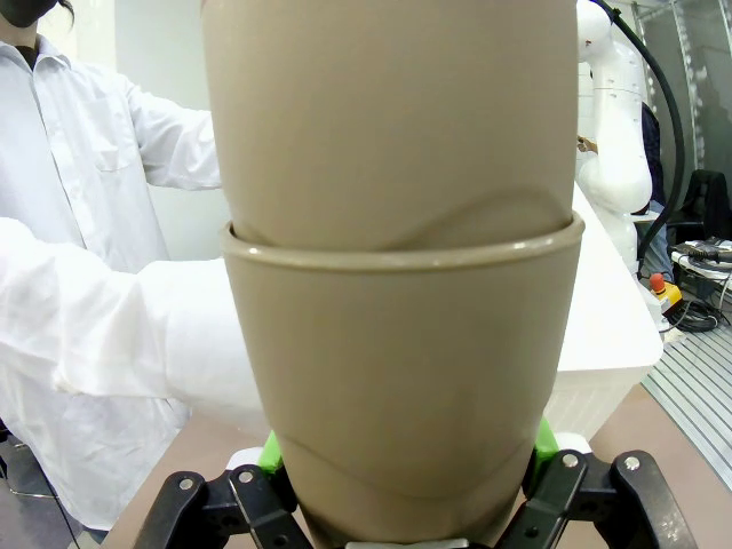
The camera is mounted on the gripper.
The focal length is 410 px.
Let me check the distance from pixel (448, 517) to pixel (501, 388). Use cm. 3.7 cm
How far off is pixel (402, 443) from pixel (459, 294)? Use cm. 3.0 cm
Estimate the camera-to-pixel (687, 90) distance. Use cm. 255.7 cm
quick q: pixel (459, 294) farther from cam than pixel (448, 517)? No
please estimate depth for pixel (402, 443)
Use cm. 7.0 cm
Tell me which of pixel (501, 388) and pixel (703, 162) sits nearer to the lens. Pixel (501, 388)
